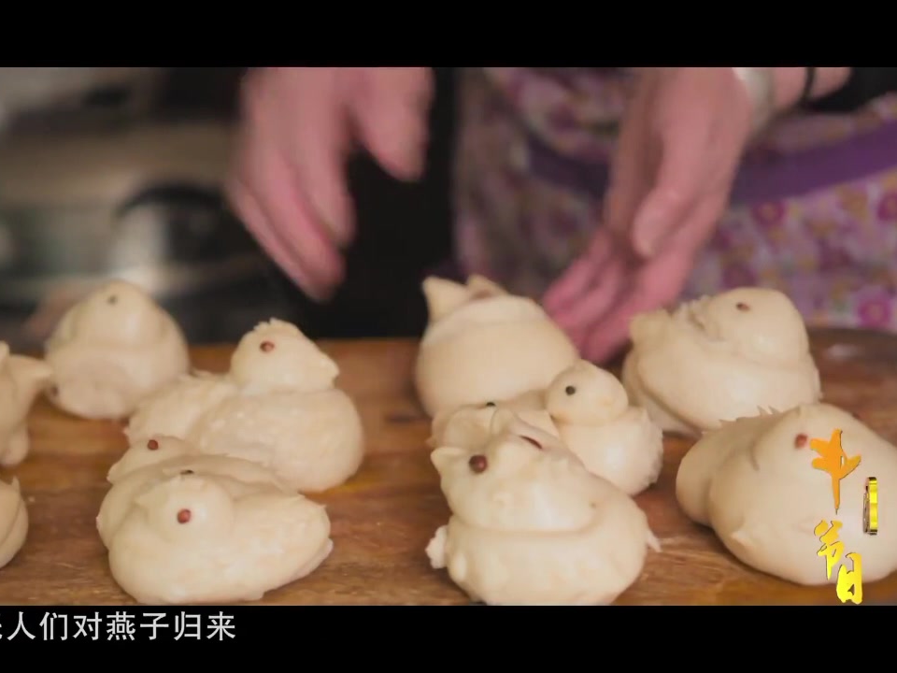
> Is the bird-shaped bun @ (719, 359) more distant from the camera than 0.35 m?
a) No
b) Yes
b
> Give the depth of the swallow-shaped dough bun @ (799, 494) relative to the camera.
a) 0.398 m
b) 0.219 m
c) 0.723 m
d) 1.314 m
c
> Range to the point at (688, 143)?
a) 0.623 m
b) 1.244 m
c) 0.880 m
c
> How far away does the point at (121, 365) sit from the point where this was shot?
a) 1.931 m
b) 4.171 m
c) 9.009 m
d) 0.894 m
d
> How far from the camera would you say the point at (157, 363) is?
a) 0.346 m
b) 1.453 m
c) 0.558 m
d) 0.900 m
d
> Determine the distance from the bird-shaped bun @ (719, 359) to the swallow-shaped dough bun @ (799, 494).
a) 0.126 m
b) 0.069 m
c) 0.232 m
a
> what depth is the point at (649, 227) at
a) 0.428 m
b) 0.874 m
b
